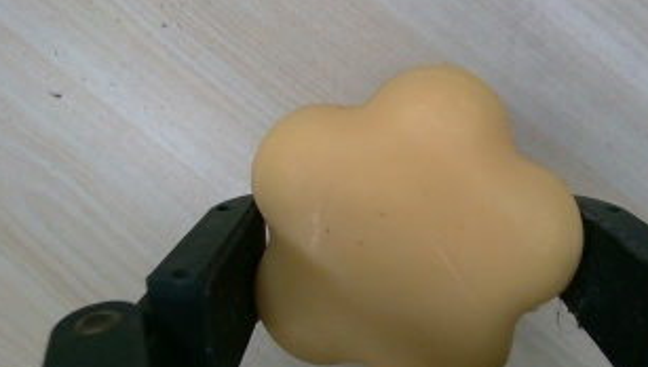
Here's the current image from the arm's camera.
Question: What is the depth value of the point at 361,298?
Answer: ~2.8 inches.

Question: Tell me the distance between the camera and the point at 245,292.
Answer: ~3.3 inches.

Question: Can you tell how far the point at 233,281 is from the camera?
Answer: ~3.0 inches.

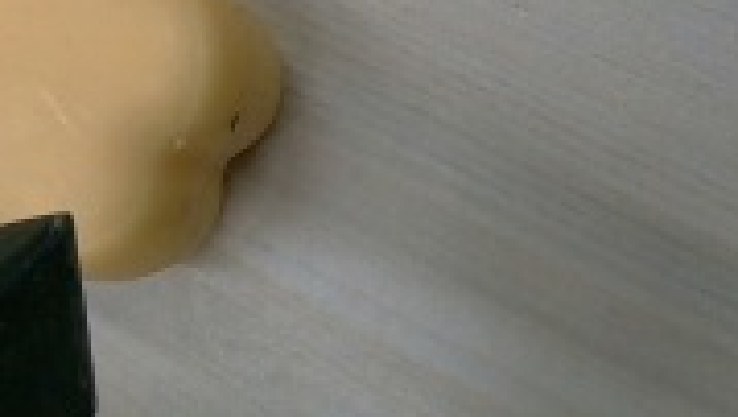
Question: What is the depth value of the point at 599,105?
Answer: ~6.0 inches.

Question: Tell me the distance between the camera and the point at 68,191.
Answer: ~5.4 inches.

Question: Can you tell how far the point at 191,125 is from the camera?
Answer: ~5.4 inches.

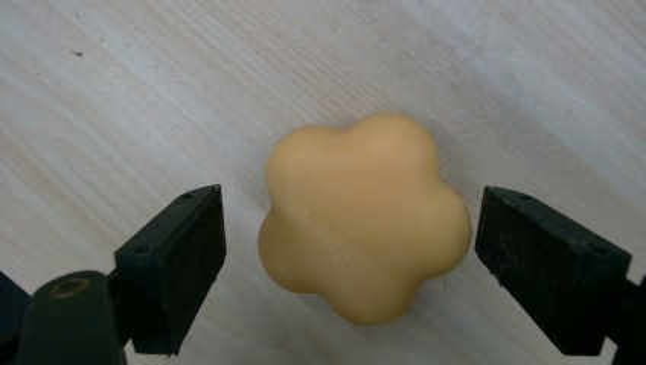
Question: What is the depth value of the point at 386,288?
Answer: ~3.7 inches.

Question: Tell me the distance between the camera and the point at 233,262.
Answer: ~5.4 inches.

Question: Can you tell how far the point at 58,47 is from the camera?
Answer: ~5.2 inches.

